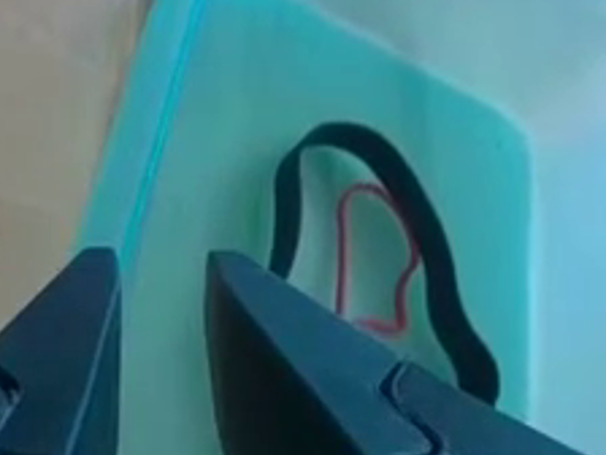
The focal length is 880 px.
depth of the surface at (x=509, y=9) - 34.1 cm
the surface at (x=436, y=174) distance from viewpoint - 34.5 cm
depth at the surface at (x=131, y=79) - 27.6 cm
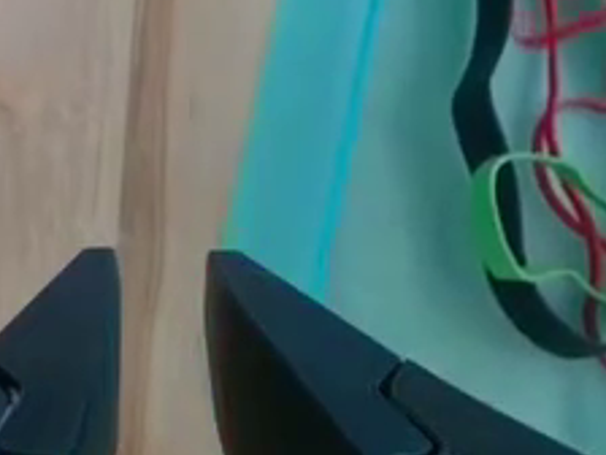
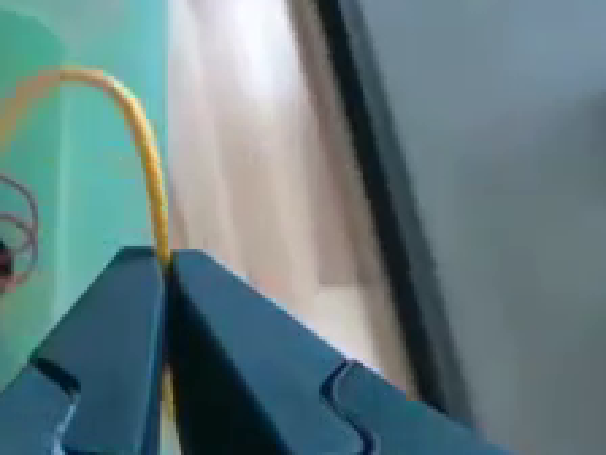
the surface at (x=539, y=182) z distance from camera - 226.5 cm
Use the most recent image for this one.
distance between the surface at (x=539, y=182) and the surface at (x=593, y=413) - 53.0 cm
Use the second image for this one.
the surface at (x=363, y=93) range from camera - 24.9 cm
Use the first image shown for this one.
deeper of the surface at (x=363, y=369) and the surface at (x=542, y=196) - the surface at (x=542, y=196)
